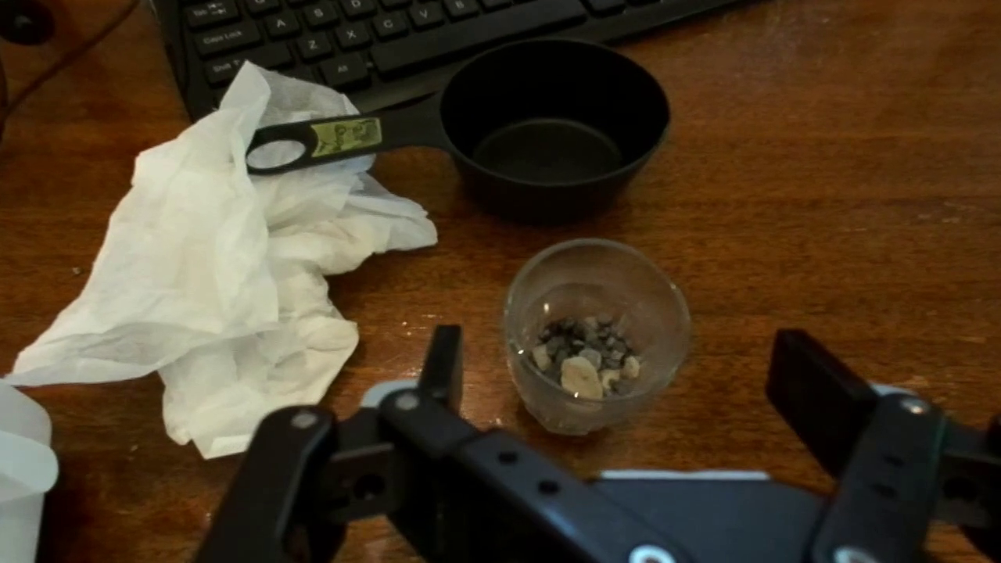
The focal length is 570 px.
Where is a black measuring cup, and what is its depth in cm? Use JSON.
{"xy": [547, 116], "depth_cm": 27.0}
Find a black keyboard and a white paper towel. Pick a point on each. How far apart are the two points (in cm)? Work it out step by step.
Black keyboard: pixel (377, 48), depth ≈ 27.1 cm
White paper towel: pixel (203, 306), depth ≈ 17.6 cm
Gap in the image plane ≈ 12.3 cm
Depth gap = 27.1 − 17.6 = 9.5 cm
Distance = √(gap in the image plane² + depth gap²) = √(12.3² + 9.5²) = 15.5 cm
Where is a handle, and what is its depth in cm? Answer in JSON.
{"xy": [346, 138], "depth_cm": 21.8}
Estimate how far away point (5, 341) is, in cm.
21.1
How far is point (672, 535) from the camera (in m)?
0.081
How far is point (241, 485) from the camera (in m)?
0.090
